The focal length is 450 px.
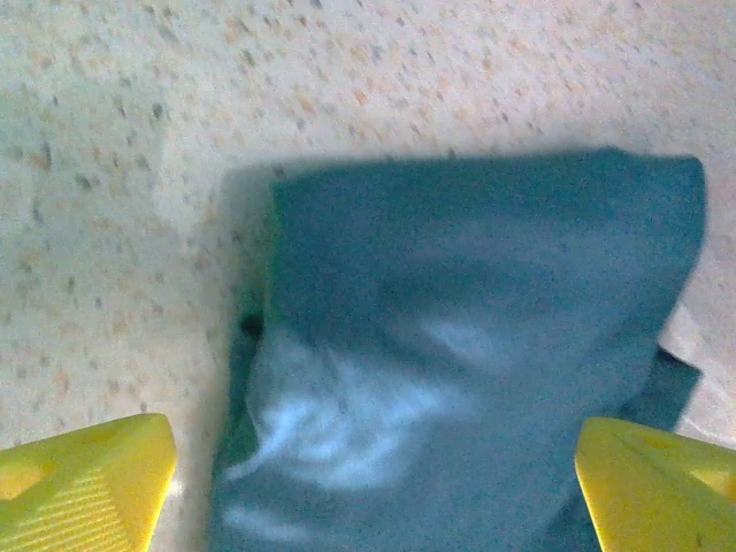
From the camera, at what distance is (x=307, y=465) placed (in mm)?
136

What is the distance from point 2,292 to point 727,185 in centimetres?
36.0

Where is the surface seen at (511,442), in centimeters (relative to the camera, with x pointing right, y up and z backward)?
(5.8, -6.7, -18.0)

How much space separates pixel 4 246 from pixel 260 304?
0.219 feet

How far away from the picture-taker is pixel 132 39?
0.109 m

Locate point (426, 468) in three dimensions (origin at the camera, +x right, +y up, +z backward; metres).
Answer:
(0.021, -0.069, -0.160)

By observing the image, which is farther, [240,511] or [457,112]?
[457,112]

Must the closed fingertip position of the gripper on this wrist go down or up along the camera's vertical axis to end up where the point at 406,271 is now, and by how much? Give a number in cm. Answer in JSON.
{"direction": "up", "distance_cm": 3.5}

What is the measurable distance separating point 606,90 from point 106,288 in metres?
0.214

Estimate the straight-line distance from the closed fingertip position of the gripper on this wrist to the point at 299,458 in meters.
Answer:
0.050

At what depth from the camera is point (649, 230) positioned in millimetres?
181

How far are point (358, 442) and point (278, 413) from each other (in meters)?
0.031

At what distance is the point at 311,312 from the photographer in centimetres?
11.8

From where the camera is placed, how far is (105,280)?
0.119m

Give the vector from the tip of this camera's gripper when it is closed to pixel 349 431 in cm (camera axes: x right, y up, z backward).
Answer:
(-0.7, -1.3, -4.1)

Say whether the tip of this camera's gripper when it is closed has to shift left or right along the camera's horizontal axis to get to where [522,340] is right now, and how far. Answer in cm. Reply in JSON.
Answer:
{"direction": "right", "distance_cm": 5.3}

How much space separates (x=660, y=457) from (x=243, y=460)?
0.103 m

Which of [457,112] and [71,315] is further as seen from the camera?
[457,112]

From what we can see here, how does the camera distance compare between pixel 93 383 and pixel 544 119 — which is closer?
pixel 93 383

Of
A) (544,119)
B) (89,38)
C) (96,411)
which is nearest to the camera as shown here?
(89,38)

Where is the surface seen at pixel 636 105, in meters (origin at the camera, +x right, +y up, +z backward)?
(0.129, 0.082, -0.213)

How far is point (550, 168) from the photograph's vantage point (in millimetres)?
165

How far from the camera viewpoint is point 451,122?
16.2 cm

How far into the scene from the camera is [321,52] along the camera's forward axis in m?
0.133

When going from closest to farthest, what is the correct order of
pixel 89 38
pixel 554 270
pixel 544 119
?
pixel 89 38 < pixel 554 270 < pixel 544 119

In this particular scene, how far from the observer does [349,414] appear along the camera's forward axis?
131mm

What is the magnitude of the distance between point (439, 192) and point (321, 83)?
49mm
